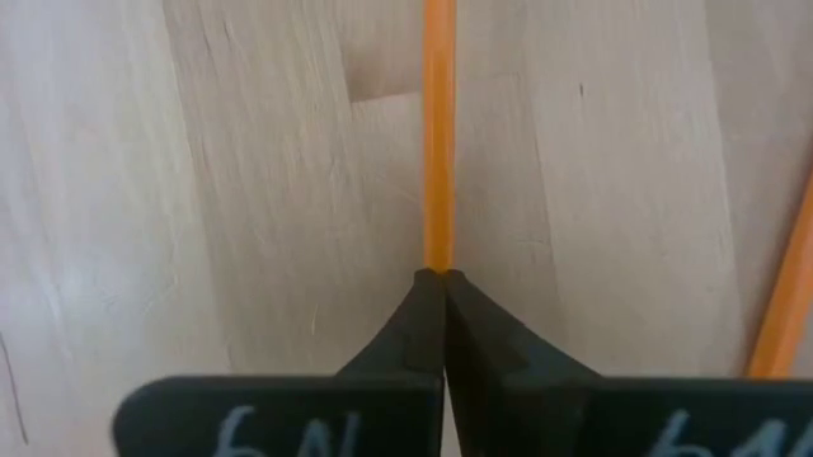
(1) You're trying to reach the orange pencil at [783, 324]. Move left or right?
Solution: Right
